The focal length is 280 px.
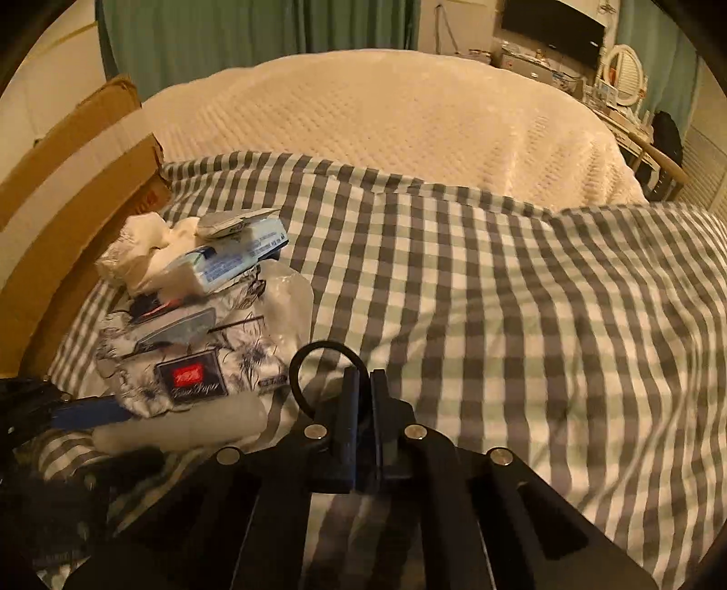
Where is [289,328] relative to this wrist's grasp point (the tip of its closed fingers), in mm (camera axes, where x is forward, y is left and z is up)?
(1, 38, 24)

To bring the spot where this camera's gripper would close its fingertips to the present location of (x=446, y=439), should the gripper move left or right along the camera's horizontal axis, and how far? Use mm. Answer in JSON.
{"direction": "right", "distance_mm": 24}

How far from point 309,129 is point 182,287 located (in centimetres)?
20.0

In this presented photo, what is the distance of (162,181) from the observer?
199mm

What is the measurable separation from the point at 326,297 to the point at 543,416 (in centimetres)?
12.7

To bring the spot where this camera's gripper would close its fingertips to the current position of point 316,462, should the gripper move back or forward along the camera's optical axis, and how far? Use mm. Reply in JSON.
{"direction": "back", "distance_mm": 60}

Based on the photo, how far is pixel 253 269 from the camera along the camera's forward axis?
4.85 inches

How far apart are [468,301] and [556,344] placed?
57 millimetres

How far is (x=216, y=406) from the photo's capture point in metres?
0.117

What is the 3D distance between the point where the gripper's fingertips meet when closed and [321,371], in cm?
2.3

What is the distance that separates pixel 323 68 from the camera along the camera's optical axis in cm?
26.4

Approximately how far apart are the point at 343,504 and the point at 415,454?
0.112 feet

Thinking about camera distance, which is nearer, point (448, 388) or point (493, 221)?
point (448, 388)

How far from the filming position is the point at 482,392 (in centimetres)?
10.5

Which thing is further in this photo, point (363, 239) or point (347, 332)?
point (363, 239)

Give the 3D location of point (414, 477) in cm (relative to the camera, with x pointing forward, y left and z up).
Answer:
(6.6, -1.4, -4.9)

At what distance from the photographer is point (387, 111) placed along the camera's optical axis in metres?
0.235

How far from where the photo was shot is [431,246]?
174 mm

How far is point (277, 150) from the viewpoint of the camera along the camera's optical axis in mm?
220

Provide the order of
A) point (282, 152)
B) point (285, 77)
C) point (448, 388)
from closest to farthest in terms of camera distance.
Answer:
point (448, 388), point (282, 152), point (285, 77)

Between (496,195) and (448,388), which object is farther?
(496,195)

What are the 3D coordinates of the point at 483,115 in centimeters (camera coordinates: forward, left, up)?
(24.2, -13.2, 21.0)

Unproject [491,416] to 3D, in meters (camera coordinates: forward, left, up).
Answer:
(0.097, -0.050, -0.046)

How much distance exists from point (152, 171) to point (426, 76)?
0.330m

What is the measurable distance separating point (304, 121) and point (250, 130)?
0.060m

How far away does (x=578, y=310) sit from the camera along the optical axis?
0.111m

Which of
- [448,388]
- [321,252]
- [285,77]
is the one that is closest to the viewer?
[448,388]
